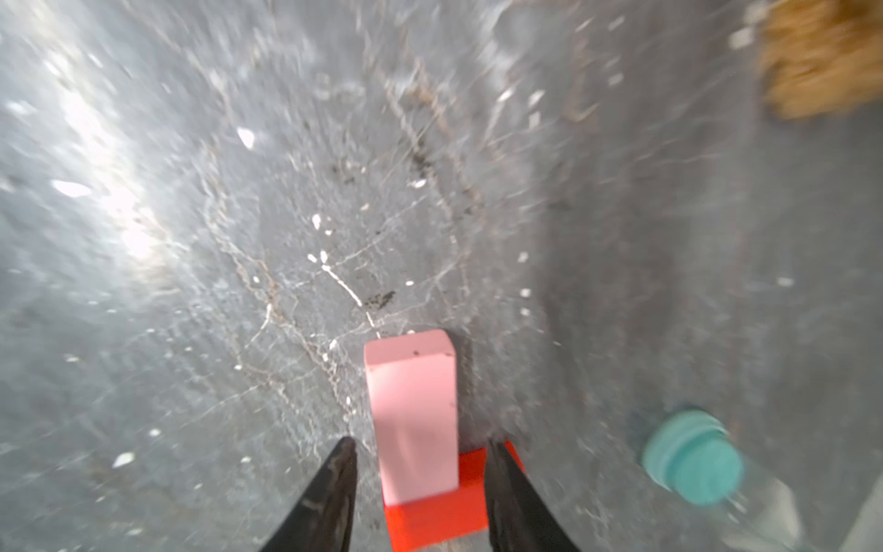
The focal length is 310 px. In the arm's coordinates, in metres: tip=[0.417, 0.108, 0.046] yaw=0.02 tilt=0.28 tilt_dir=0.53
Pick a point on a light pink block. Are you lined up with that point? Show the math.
Light pink block: pixel (414, 412)
Where the gripper would land: (417, 417)
Gap right in the picture ≈ -0.001 m
Gap up in the picture ≈ 0.003 m
Picture right, in the arm's axes = (cos(yaw), sin(yaw)) = (cos(0.02), sin(0.02)) = (1.000, 0.020)
Picture up, in the arm's axes = (-sin(yaw), cos(yaw)) = (-0.020, 1.000)
Move = gap right · picture right + gap up · picture up = -0.001 · (1.000, 0.020) + 0.003 · (-0.020, 1.000) = (-0.001, 0.003) m
New position = tip + move = (0.417, 0.108) + (-0.001, 0.003) = (0.416, 0.111) m
Length of the move = √((-0.001)² + 0.003²) = 0.003 m
Lined up (within 0.02 m)? 0.003 < 0.02, so yes
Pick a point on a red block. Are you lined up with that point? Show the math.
Red block: pixel (440, 511)
Where the gripper would land: (417, 417)
Gap right in the picture ≈ 0.010 m
Gap up in the picture ≈ -0.044 m
Picture right, in the arm's axes = (cos(yaw), sin(yaw)) = (cos(0.02), sin(0.02)) = (1.000, 0.020)
Picture up, in the arm's axes = (-sin(yaw), cos(yaw)) = (-0.020, 1.000)
Move = gap right · picture right + gap up · picture up = 0.010 · (1.000, 0.020) + (-0.044) · (-0.020, 1.000) = (0.011, -0.044) m
New position = tip + move = (0.417, 0.108) + (0.011, -0.044) = (0.428, 0.064) m
Length of the move = √(0.011² + (-0.044)²) = 0.045 m
Lined up (within 0.02 m)? 0.045 ≥ 0.02, so no
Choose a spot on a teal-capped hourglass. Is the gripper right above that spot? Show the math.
Teal-capped hourglass: pixel (692, 462)
Where the gripper would land: (417, 417)
Gap right in the picture ≈ 0.133 m
Gap up in the picture ≈ -0.045 m
Picture right, in the arm's axes = (cos(yaw), sin(yaw)) = (cos(0.02), sin(0.02)) = (1.000, 0.020)
Picture up, in the arm's axes = (-sin(yaw), cos(yaw)) = (-0.020, 1.000)
Move = gap right · picture right + gap up · picture up = 0.133 · (1.000, 0.020) + (-0.045) · (-0.020, 1.000) = (0.134, -0.042) m
New position = tip + move = (0.417, 0.108) + (0.134, -0.042) = (0.551, 0.066) m
Length of the move = √(0.134² + (-0.042)²) = 0.140 m
Lined up (within 0.02 m)? 0.140 ≥ 0.02, so no
